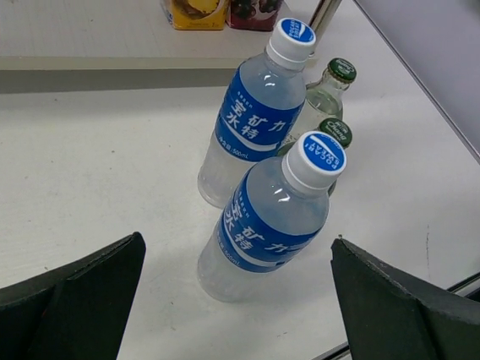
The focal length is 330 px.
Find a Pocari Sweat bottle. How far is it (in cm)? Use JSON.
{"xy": [264, 96], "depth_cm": 24.8}
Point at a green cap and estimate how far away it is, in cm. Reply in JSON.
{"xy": [341, 69], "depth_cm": 28.9}
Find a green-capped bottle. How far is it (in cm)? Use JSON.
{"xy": [323, 103], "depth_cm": 31.0}
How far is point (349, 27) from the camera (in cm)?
68.6
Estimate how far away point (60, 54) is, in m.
0.330
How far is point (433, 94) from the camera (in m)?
0.722
